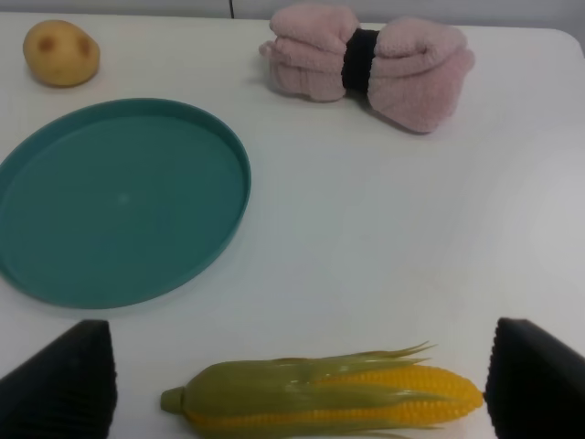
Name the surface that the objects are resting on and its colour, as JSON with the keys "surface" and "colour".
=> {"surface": "tabletop", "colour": "white"}
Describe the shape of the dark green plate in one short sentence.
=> The plate is round.
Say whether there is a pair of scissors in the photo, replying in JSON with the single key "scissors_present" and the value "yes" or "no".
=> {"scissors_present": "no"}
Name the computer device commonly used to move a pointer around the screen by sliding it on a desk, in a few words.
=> A computer mouse
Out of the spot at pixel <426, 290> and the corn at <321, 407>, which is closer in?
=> The corn at <321, 407>.
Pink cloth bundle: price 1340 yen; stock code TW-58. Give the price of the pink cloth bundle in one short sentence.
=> The pink cloth bundle's price is 1340 yen.
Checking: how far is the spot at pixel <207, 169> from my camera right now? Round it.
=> Maybe 20 in.
